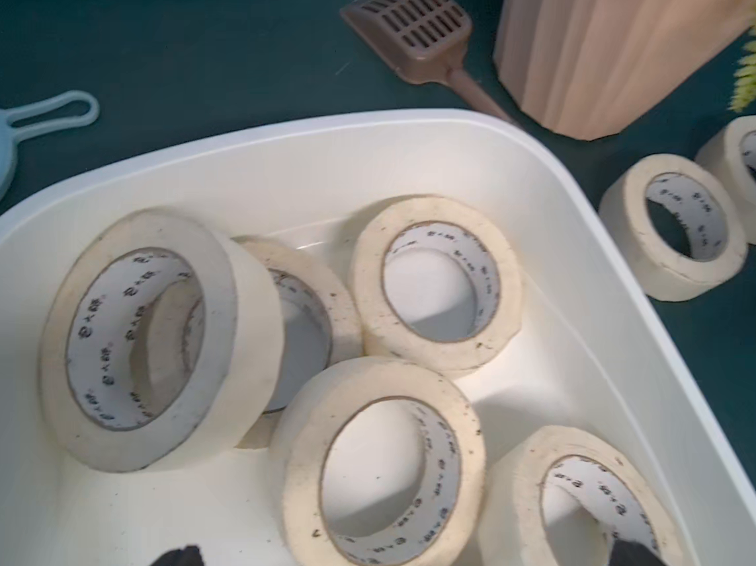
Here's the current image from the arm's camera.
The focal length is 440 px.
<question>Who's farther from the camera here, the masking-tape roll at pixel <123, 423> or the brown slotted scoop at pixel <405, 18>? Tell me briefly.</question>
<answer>The brown slotted scoop, by depth.</answer>
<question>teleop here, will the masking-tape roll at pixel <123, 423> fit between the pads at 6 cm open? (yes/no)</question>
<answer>no</answer>
